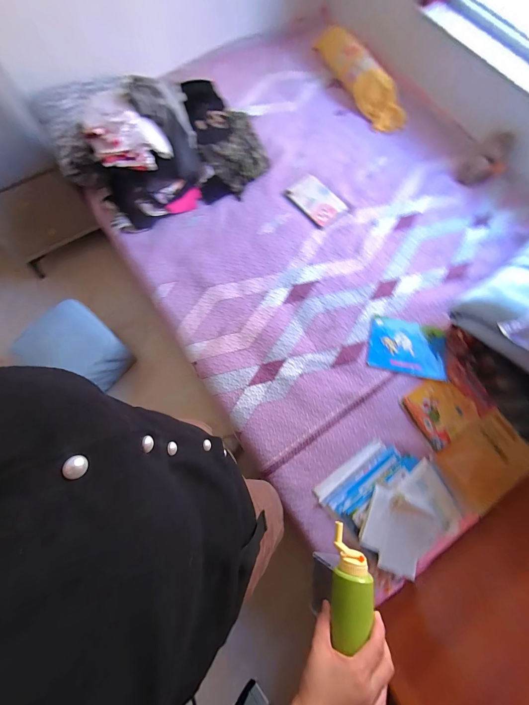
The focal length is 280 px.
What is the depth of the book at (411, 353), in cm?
105.1
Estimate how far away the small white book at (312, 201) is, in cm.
121.1
